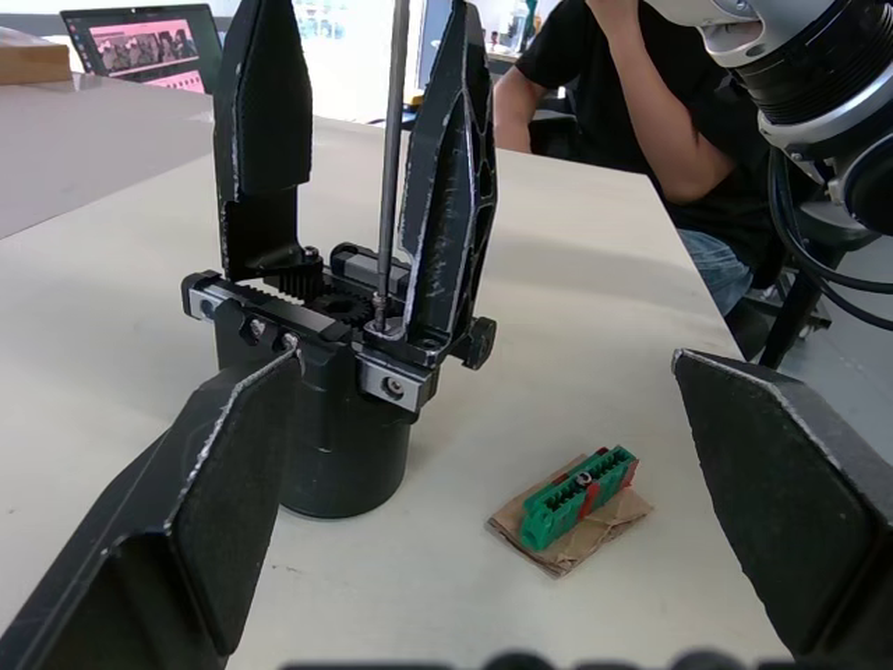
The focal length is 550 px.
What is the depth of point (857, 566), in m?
0.060
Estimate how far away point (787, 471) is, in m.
0.071
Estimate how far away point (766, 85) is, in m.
0.229
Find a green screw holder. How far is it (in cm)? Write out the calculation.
Position in the image: (553, 510)
Edges: (561, 476), (588, 513)
Size in pixels = sqrt((588 - 561)**2 + (513 - 476)**2) = 46 px
Real size ~ 1.5 cm
Distance = focal length * real size / size in pixels = 550 * 1.5 / 46 = 17.9 cm
